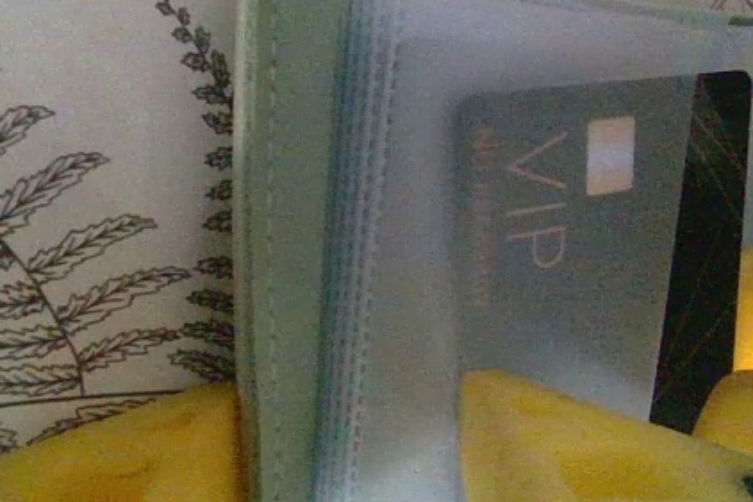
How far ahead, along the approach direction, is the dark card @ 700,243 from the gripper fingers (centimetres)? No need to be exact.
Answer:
To be level with the dark card @ 700,243, the gripper must still advance 3 centimetres.
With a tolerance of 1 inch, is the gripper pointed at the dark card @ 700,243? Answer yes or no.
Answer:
no
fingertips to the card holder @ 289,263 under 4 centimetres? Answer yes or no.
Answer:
yes
